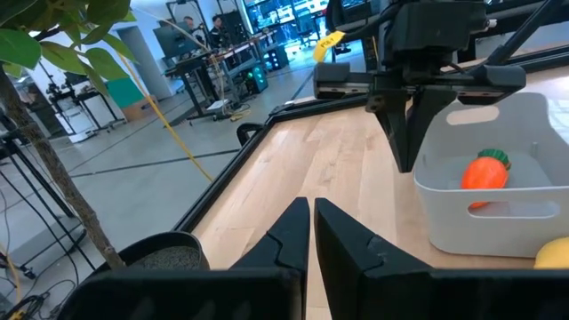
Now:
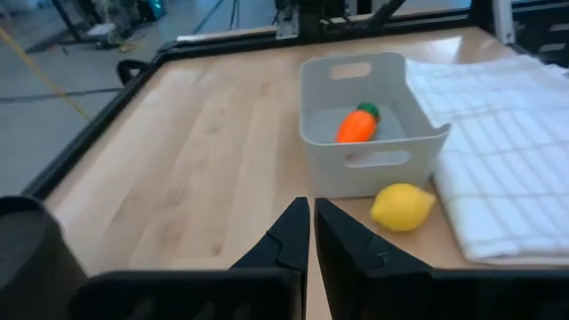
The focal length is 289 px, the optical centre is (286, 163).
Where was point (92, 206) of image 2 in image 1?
[219, 250]
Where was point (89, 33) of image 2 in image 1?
[209, 108]
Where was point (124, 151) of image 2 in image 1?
[244, 201]
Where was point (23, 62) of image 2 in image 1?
[163, 134]
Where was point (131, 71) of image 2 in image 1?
[248, 133]
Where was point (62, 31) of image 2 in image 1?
[190, 108]
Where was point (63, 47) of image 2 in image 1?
[190, 121]
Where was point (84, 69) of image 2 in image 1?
[203, 137]
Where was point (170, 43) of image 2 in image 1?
[279, 107]
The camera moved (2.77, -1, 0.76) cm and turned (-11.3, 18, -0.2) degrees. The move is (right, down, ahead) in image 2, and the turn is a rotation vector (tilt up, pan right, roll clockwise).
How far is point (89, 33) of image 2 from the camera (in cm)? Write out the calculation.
Match in image 1: (209, 108)
Lens distortion: small
With the camera's turn undone = (209, 108) rotated by (11.3, -18, 0.2) degrees = (89, 31)
Parallax in y = 31 − 33 = -2 px, too small to triangulate
Depth by eye ≈ 371.3 cm
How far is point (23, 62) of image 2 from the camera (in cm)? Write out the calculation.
Match in image 1: (163, 134)
Lens distortion: small
With the camera's turn undone = (163, 134) rotated by (11.3, -18, 0.2) degrees = (24, 59)
Parallax in y = 59 − 62 = -3 px, too small to triangulate
Depth by eye ≈ 355.6 cm
